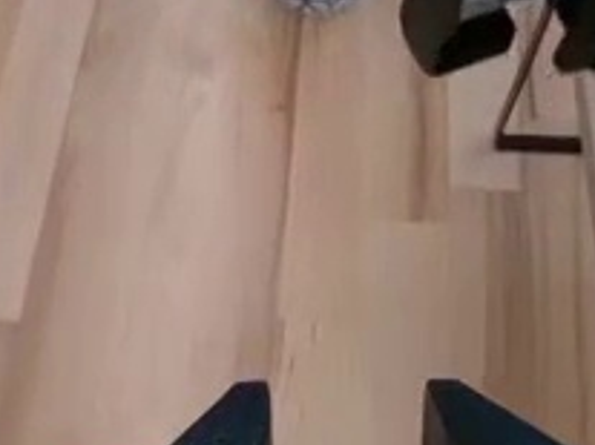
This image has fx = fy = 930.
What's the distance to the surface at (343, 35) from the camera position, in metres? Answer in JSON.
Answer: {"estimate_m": 0.609}
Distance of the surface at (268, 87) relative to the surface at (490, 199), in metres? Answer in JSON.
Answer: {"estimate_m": 0.153}
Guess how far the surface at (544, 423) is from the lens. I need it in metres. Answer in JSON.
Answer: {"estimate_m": 0.481}
